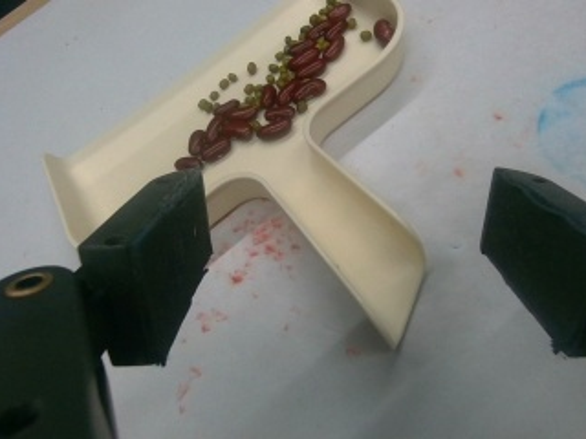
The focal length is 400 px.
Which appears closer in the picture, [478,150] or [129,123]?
[478,150]

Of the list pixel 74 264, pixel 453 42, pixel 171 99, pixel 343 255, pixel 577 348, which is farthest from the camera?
pixel 171 99

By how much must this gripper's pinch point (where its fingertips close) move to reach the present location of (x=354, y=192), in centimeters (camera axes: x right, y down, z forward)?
(1.1, -0.6, 5.0)

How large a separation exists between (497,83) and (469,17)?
44 millimetres

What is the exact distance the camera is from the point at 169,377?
0.485 ft

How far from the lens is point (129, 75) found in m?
0.255

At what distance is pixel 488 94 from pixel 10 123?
11.47 inches

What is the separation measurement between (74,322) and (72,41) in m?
0.306

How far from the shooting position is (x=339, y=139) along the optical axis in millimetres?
172

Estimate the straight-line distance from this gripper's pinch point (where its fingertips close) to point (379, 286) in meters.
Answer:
0.043

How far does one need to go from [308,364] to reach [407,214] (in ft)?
0.208

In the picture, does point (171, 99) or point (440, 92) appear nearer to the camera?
point (440, 92)

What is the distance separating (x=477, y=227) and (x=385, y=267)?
0.113ft

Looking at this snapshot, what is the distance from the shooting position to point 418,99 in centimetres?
16.7

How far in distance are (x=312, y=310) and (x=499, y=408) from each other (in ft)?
0.212

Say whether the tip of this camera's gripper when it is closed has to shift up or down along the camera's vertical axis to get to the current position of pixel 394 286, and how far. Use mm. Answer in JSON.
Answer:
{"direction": "down", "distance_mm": 27}

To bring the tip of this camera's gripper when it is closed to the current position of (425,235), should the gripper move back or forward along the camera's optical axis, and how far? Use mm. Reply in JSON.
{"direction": "forward", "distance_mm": 31}

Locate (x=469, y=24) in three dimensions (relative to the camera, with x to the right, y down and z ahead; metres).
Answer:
(0.082, -0.090, 0.177)

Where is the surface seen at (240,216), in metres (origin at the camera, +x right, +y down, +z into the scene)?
(-0.022, -0.001, 0.171)

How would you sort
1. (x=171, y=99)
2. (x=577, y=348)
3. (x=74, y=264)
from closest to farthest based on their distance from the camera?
(x=577, y=348) < (x=74, y=264) < (x=171, y=99)

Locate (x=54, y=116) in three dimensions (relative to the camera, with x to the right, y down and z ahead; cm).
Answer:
(-15.0, -6.5, 26.3)

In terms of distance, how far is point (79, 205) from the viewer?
20.7 cm

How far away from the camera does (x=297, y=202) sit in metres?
0.164

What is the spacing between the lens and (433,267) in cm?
13.2

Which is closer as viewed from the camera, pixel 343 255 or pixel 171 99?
pixel 343 255

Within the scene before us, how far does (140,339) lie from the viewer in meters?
0.078

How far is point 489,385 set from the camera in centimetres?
11.0
